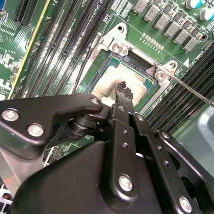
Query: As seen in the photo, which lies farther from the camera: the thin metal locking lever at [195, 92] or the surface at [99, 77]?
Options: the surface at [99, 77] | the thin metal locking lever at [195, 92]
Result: the surface at [99, 77]
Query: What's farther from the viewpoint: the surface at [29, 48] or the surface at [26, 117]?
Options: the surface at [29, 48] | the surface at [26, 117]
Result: the surface at [29, 48]
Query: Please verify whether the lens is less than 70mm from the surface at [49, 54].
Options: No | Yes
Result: No
